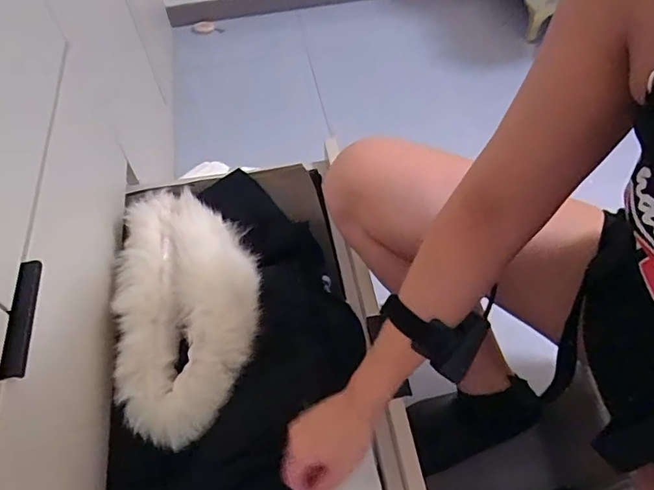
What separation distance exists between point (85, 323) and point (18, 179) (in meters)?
0.504

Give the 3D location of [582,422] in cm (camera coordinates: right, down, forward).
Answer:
(38.4, 26.7, 76.1)

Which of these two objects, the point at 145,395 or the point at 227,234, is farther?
the point at 227,234

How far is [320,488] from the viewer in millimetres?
487

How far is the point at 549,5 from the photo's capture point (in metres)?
1.266

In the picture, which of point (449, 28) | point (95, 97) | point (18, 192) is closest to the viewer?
point (95, 97)

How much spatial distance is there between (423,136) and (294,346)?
1155 millimetres

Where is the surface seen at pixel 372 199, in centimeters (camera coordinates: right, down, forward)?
(5.0, -5.0, 56.0)

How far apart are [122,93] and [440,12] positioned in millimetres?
994

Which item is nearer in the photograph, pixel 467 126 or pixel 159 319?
pixel 159 319

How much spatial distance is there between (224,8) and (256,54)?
156 millimetres

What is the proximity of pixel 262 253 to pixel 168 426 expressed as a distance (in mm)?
262

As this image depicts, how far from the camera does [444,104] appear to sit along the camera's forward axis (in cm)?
160.6

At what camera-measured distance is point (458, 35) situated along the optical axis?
1539 millimetres

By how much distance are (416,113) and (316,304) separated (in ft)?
3.670

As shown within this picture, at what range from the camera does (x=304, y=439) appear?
0.494 metres

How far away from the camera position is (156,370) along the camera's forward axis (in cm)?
54.6

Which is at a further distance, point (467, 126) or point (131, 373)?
point (467, 126)

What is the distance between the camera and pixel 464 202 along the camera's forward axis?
423 millimetres

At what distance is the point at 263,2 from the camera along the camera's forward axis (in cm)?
144.6

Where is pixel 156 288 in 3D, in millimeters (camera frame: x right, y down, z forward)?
(-199, 51, 590)

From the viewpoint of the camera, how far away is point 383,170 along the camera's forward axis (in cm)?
56.8

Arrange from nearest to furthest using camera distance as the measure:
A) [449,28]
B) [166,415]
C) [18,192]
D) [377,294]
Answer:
1. [166,415]
2. [377,294]
3. [18,192]
4. [449,28]
